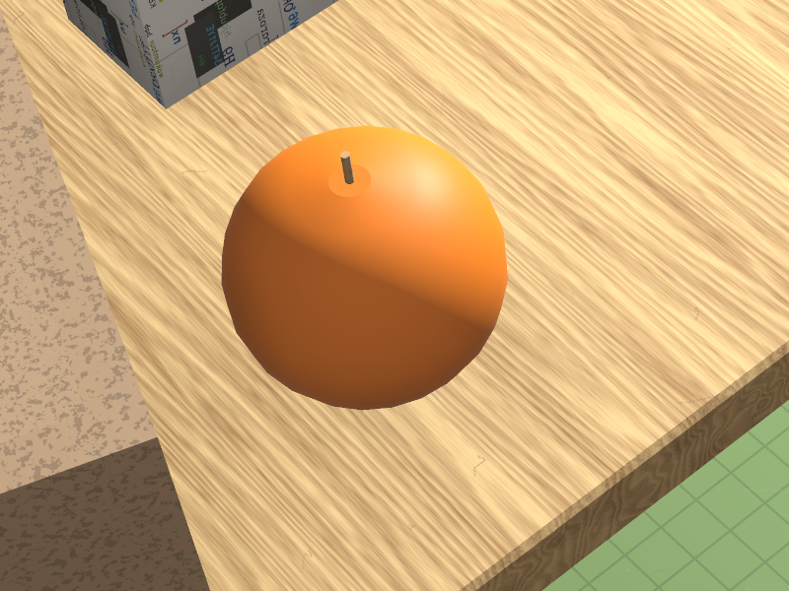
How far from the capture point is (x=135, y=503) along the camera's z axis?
0.424 m

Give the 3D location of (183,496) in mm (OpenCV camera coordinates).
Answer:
(-59, 56, 543)

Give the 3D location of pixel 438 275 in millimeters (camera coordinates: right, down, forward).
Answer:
(11, -5, 506)

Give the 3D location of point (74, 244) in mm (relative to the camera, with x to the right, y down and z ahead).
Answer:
(-73, -12, 445)

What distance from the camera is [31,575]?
1.410 ft

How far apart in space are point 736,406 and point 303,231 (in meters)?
0.139

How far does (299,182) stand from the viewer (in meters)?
0.515

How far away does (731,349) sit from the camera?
0.556 m

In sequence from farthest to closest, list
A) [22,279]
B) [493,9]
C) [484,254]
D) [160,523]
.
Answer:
[493,9], [22,279], [484,254], [160,523]

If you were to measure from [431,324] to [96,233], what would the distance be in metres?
0.144

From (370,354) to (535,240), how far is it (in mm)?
98

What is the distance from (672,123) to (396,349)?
0.150 m

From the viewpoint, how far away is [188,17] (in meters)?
0.617

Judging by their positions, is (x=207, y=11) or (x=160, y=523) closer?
(x=160, y=523)

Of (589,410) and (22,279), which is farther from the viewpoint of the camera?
(22,279)

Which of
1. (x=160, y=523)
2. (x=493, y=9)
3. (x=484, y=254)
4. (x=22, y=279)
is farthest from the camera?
(x=493, y=9)

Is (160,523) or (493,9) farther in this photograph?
(493,9)

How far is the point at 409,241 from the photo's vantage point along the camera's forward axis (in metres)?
0.504

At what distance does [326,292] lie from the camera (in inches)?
19.81

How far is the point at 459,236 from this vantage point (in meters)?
0.512

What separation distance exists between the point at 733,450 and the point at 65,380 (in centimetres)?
86.7

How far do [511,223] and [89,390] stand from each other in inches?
8.10

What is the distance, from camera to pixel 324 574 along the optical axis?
0.523 metres
